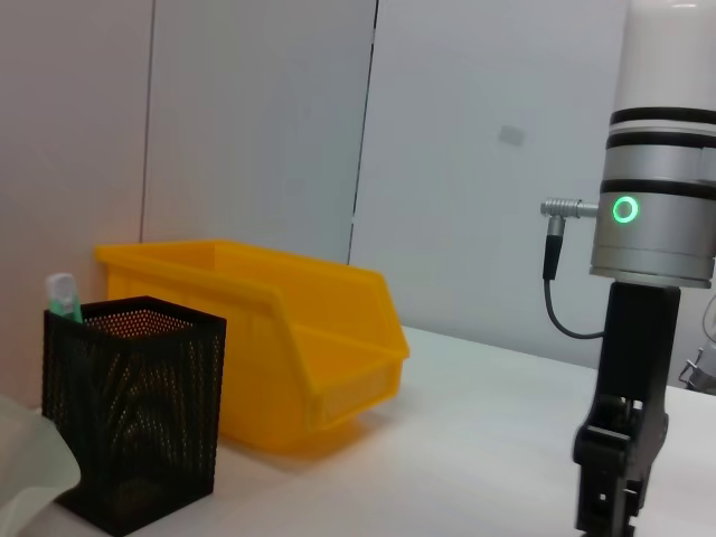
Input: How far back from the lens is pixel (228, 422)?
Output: The depth is 49.1 cm.
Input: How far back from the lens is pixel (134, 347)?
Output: The depth is 34.7 cm.
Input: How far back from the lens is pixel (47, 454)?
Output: The depth is 35.9 cm.
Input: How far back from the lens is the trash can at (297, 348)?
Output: The depth is 44.3 cm.
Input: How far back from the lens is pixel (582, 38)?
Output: The depth is 81.9 cm.
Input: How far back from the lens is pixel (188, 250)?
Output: The depth is 62.2 cm.
